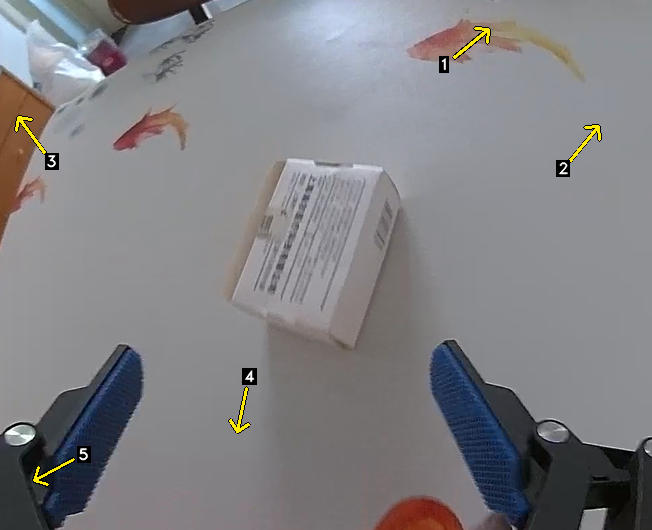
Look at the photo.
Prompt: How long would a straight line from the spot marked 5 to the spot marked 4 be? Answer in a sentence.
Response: Between the spot marked 5 and the spot marked 4, the distance is 191 millimetres.

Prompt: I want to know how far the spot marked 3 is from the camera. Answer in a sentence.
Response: From the viewpoint of this photo, the spot marked 3 is 1320 millimetres away.

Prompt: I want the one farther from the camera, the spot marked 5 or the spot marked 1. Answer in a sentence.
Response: Of the pair the spot marked 5 and the spot marked 1, the one farther out is the spot marked 1.

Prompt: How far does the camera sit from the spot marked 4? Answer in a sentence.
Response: The spot marked 4 has a depth from the camera of 242 millimetres.

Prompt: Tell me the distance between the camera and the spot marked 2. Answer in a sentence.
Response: The spot marked 2 sits 218 millimetres from the camera.

